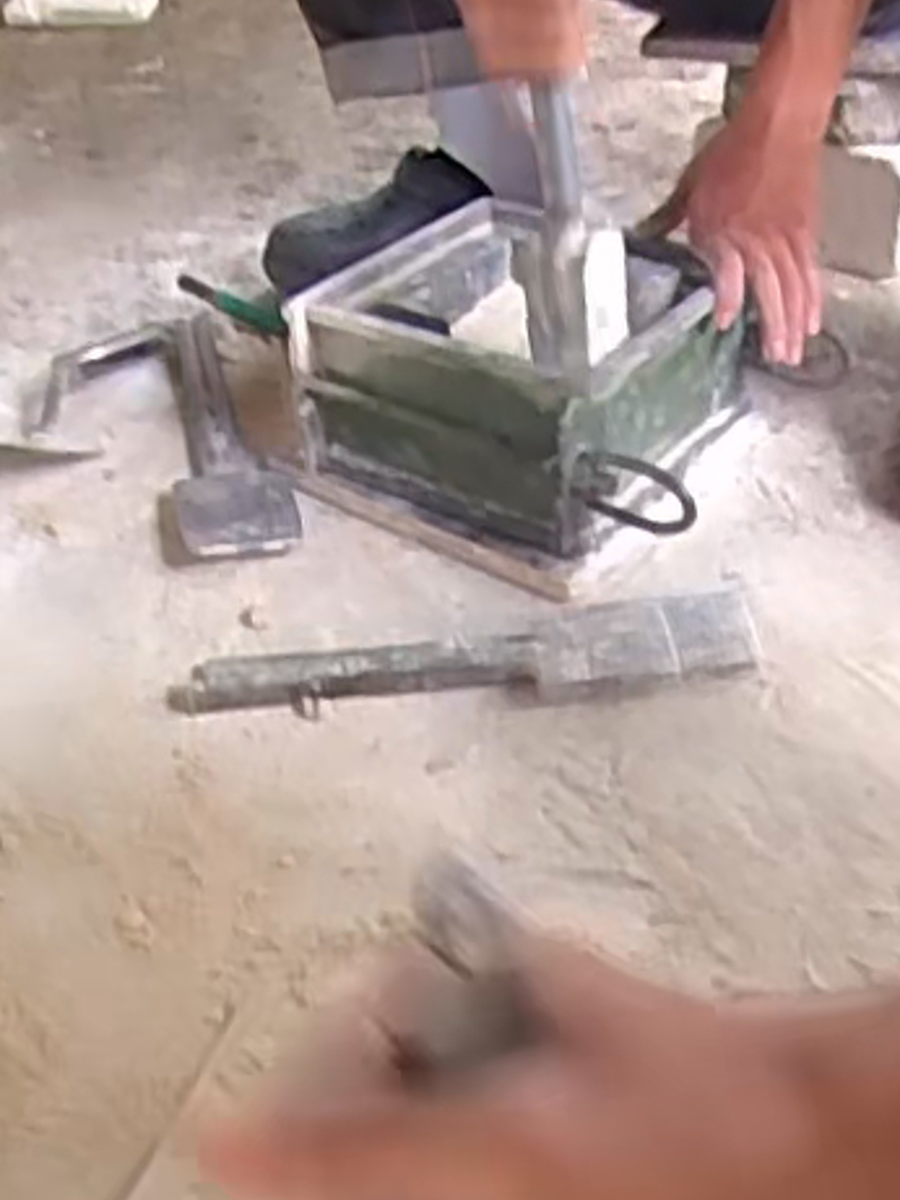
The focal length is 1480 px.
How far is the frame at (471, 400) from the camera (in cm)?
100.9
